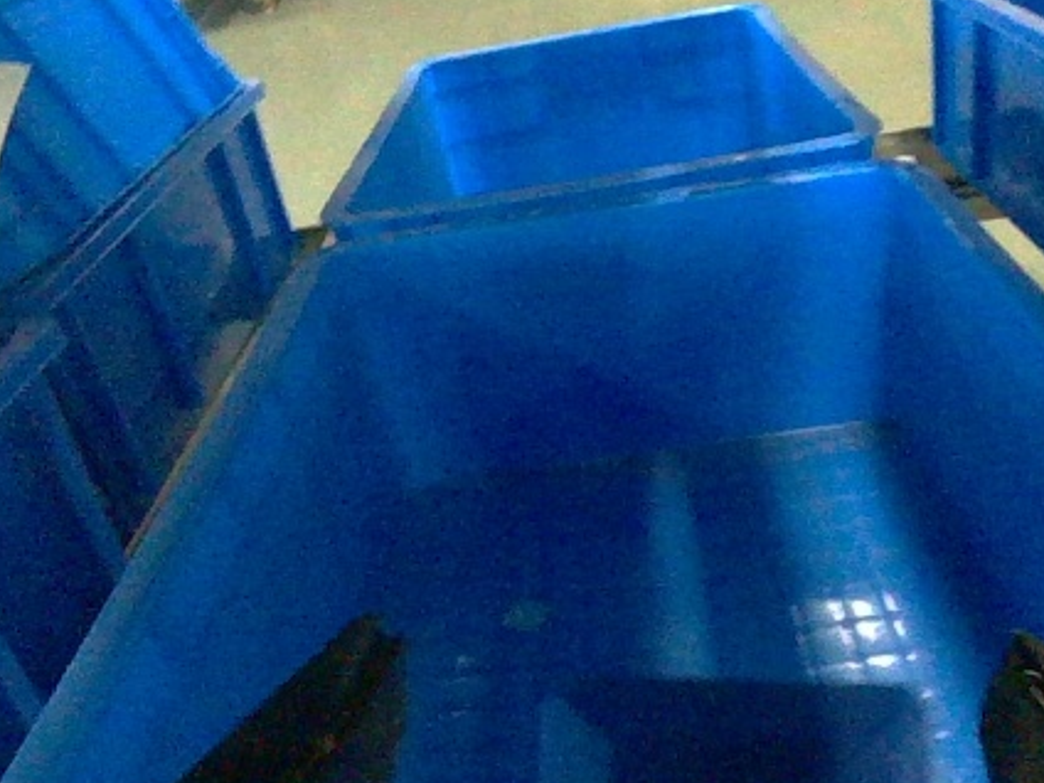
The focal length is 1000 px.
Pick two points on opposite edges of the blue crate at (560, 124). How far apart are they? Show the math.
True size ≈ 32.1 cm
Endpoints: (356, 162), (828, 75)
Size in pixels = sqrt((828 - 356)^2 + (162 - 75)^2) = 480 px
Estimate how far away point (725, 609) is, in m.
0.471
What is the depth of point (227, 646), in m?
0.339
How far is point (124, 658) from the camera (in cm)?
28.2
